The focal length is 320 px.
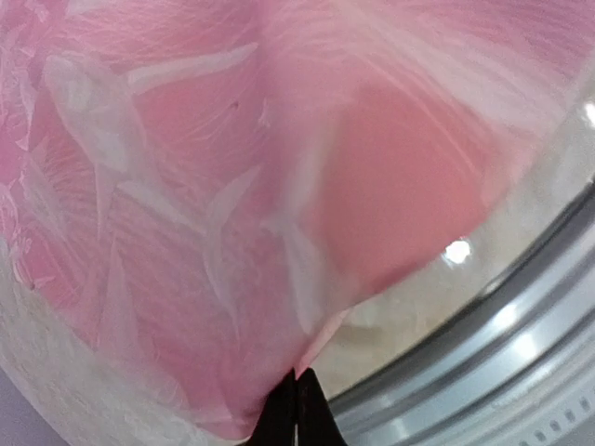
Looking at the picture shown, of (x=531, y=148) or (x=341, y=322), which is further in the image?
(x=341, y=322)

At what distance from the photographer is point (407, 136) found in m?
0.10

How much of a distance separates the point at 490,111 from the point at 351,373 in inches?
4.85

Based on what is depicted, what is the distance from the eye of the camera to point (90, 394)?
0.623ft

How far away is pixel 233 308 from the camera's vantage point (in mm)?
130

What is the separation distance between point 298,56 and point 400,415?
0.17 metres

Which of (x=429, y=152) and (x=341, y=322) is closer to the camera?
(x=429, y=152)

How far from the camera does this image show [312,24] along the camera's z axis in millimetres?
99

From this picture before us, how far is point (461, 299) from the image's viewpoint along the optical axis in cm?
11.3

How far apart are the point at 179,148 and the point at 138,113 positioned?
29mm

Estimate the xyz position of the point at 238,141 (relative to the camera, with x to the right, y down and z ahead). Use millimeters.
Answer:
(-21, -29, 115)

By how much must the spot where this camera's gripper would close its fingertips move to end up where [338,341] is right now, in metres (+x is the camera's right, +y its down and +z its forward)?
(0.018, 0.000, 0.035)

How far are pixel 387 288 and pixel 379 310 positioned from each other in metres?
0.01

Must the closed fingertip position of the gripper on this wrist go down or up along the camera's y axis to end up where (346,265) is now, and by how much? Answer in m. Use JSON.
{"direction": "up", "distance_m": 0.035}

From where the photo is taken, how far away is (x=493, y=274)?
0.11 m

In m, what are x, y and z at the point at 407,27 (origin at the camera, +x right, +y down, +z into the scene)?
(0.039, -0.067, 0.092)

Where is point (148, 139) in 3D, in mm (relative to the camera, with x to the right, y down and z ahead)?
(-63, -34, 124)

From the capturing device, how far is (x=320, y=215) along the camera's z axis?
0.12 m

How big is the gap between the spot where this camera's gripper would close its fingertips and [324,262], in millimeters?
46

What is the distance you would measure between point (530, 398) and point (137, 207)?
0.22 meters

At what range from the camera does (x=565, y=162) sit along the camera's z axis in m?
0.09

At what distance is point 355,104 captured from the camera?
0.337 ft

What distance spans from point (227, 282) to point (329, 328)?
47 mm

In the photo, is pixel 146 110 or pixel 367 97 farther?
pixel 146 110

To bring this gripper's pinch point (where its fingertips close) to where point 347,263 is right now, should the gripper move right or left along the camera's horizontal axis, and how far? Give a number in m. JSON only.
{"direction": "right", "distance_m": 0.019}
